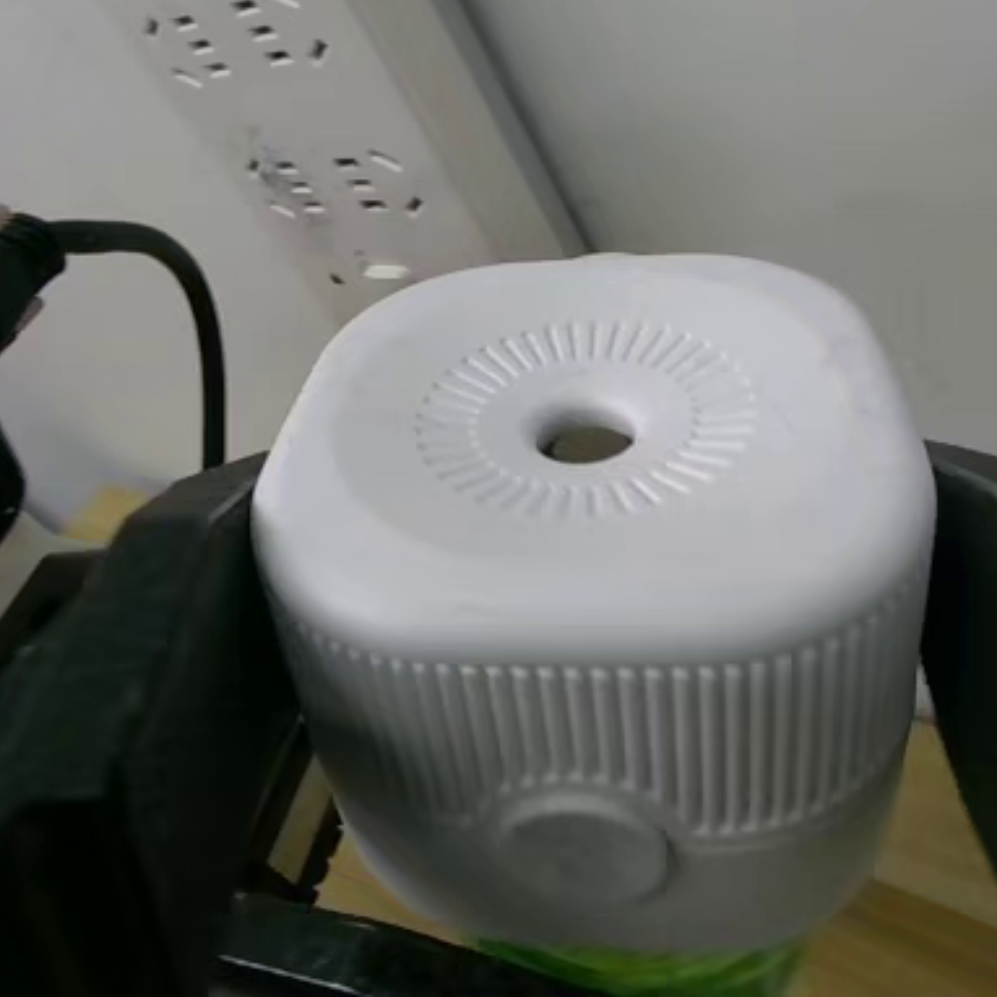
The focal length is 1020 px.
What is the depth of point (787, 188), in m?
0.223
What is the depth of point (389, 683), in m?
0.074
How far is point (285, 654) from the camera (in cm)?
8.5
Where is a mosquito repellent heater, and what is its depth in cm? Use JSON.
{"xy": [594, 514], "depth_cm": 7.8}
